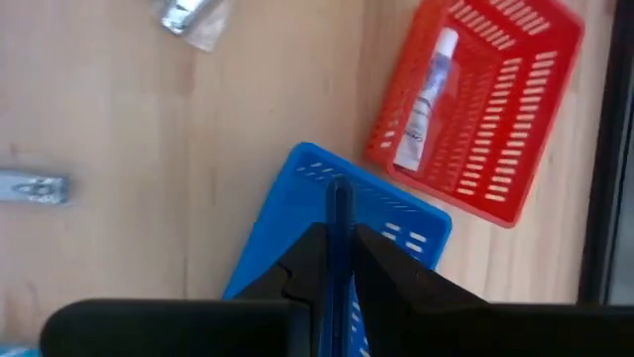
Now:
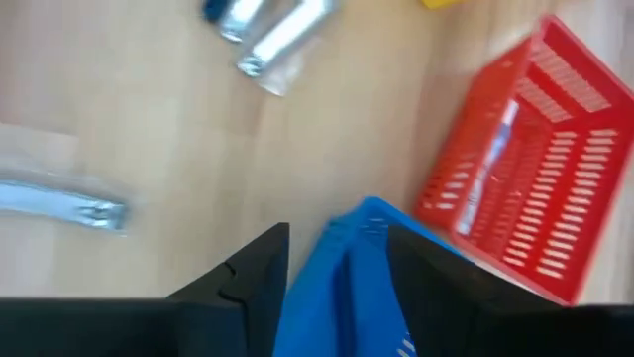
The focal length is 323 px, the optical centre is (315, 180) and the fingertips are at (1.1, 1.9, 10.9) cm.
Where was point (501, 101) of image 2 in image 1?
[433, 30]
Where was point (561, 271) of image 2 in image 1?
[505, 194]
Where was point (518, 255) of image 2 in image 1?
[470, 186]
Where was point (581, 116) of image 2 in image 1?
[523, 40]
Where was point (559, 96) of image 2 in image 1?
[500, 22]
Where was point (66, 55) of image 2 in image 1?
out of view
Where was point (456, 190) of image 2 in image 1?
[395, 127]
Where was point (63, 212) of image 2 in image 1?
[3, 191]
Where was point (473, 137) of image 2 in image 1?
[409, 72]
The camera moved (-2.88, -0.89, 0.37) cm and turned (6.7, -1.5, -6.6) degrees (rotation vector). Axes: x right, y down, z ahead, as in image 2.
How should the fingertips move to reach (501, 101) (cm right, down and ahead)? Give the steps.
Same point in image 1: (433, 30)
Lens distortion: small
Corrected for the turn = (433, 30) rotated by (-6.7, 1.5, 6.6) degrees = (451, 87)
Parallax in x = 451 - 501 = -50 px
Pixels from centre = 451 - 315 = 136 px
Depth = (focal length * move right - pixels from centre * move ahead) / parallax = (323 * (-2.88) - 136 * 0.37) / (-50) = (-930.24 - 50.32) / (-50) = -980.56 / (-50) = 19.6 cm
Right of the camera ~ 11.5 cm
Down from the camera ~ -4.8 cm
Offset = (right, down, depth) - fingertips = (11.5, -4.8, 19.6) - (1.1, 1.9, 10.9) = (10.4, -6.7, 8.7) cm
If I closed now, would that point be between the fingertips? no
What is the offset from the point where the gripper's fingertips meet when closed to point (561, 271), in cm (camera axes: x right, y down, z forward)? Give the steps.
Same point in image 1: (505, 194)
Lens distortion: small
Corrected for the turn = (505, 194) rotated by (-6.7, 1.5, 6.6) degrees = (515, 256)
Parallax in x = 515 - 561 = -46 px
Pixels from centre = 515 - 315 = 200 px
Depth = (focal length * move right - pixels from centre * move ahead) / parallax = (323 * (-2.88) - 200 * 0.37) / (-46) = (-930.24 - 74) / (-46) = -1004.24 / (-46) = 21.8 cm
Right of the camera ~ 16.9 cm
Down from the camera ~ 6.2 cm
Offset = (right, down, depth) - fingertips = (16.9, 6.2, 21.8) - (1.1, 1.9, 10.9) = (15.8, 4.3, 10.9) cm
If I closed now, would that point be between the fingertips? no
